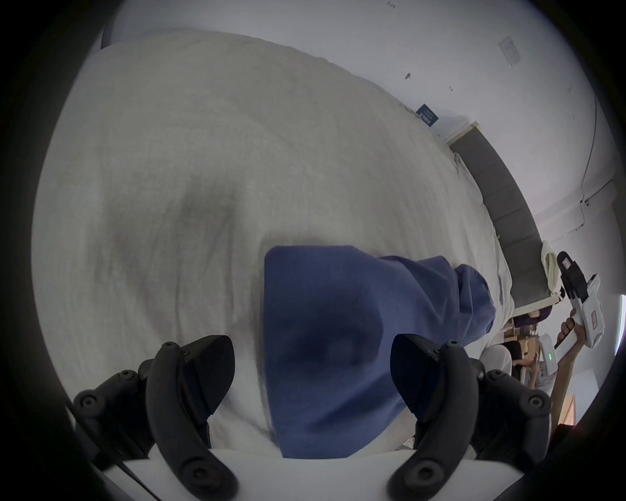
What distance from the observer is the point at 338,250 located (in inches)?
5.47

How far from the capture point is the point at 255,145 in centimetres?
15.0

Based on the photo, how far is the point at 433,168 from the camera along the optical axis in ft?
1.410

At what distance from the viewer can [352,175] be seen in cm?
20.3

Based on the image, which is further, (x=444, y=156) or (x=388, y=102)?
(x=444, y=156)

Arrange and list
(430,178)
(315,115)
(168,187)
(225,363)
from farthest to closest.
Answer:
(430,178)
(315,115)
(168,187)
(225,363)

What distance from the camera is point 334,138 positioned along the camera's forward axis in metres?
0.215

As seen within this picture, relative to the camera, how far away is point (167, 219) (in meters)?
0.097

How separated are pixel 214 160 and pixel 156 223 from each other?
0.069 metres

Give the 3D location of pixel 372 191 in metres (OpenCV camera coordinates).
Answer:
(0.072, -0.073, 0.213)

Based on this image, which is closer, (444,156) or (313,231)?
(313,231)

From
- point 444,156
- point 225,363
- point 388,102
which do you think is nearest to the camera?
point 225,363

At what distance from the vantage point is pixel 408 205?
253mm

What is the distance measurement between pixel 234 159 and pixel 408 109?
1069 millimetres

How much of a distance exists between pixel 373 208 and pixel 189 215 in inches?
7.14

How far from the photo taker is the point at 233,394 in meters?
0.083

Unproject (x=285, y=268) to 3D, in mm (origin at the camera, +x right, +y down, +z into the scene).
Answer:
(-19, 12, 124)

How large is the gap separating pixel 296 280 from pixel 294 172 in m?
0.101

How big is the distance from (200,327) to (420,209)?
0.327 m

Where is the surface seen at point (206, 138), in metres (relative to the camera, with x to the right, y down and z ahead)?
(-0.096, -0.101, 0.127)

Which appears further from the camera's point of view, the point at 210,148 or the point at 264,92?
the point at 264,92

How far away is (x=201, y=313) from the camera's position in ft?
0.300

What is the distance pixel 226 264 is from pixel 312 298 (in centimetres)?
6.1
